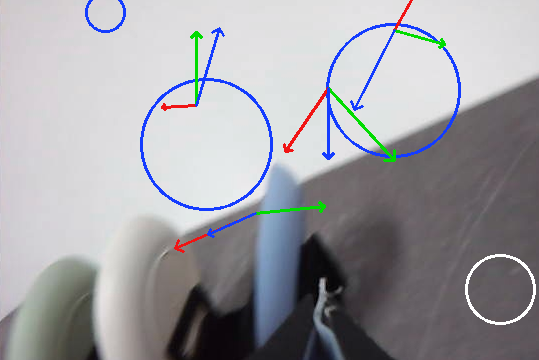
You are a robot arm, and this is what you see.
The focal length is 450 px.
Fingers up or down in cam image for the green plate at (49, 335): down
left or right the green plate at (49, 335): left
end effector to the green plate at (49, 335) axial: 0.266 m
